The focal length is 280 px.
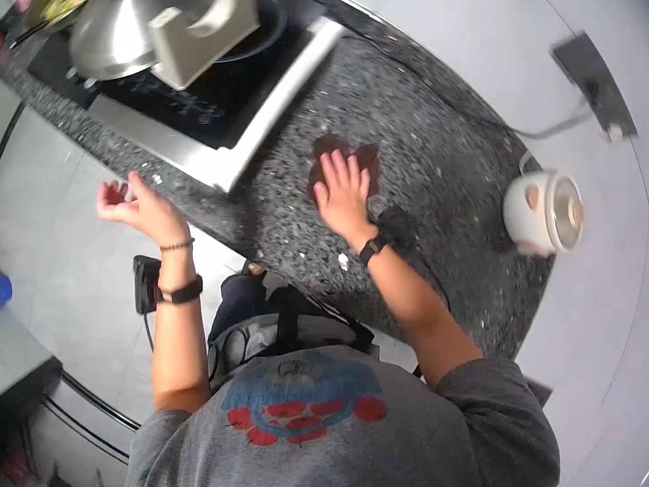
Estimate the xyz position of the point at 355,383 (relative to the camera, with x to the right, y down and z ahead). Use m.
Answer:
(0.029, 0.128, 0.234)

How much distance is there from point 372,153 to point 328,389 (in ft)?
1.506

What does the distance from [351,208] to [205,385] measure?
0.365 m

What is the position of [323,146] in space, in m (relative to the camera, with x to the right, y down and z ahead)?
(-0.002, -0.188, 0.524)

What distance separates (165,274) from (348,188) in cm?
34.4

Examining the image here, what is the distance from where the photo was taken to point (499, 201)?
64.4 cm

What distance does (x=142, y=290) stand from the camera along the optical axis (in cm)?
29.2

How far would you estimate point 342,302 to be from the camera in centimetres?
54.8

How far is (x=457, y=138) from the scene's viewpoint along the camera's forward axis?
60.5 cm

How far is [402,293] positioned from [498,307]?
0.446 meters

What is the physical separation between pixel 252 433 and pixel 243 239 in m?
0.374

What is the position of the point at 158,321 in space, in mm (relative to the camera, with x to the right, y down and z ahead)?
(-203, 97, 289)

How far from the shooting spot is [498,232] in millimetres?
647

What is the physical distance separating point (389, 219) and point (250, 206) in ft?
0.817

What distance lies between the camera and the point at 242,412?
196mm

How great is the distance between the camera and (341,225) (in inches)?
18.90

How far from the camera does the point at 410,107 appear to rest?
572 mm

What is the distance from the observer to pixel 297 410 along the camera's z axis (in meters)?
0.197
